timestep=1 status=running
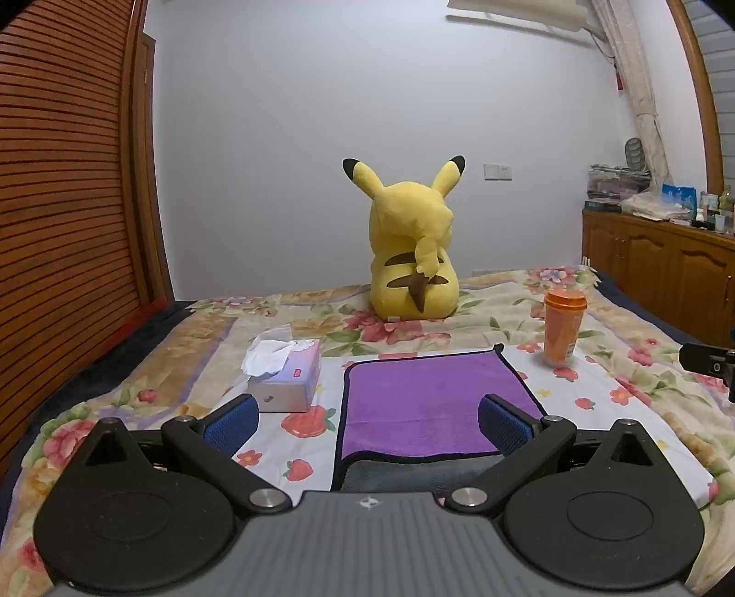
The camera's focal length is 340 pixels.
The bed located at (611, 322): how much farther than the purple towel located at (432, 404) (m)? 0.269
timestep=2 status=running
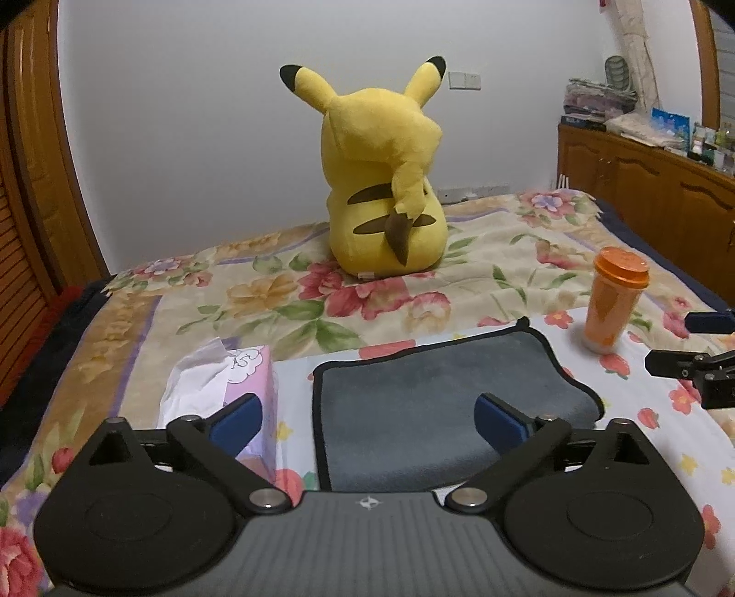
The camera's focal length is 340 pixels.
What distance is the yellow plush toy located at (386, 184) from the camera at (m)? 0.569
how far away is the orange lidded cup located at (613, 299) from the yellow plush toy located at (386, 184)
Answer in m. 0.412
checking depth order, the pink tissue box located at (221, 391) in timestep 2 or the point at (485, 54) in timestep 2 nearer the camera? pink tissue box located at (221, 391) in timestep 2
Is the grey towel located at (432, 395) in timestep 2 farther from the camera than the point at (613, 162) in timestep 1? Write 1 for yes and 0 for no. 0
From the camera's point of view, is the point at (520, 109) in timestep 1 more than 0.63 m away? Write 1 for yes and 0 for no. 1
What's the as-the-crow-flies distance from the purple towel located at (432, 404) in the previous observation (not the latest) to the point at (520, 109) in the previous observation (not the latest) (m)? 1.871
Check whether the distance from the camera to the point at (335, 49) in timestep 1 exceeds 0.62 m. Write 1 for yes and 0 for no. 1
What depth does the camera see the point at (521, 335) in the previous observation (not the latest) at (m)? 0.739
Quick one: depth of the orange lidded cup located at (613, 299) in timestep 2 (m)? 0.348
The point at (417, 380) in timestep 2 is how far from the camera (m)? 0.387
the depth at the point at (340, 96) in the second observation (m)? 0.488
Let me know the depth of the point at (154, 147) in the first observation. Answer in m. 1.543
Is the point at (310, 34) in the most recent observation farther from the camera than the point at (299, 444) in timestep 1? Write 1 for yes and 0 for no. 1
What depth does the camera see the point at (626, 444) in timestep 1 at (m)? 0.075
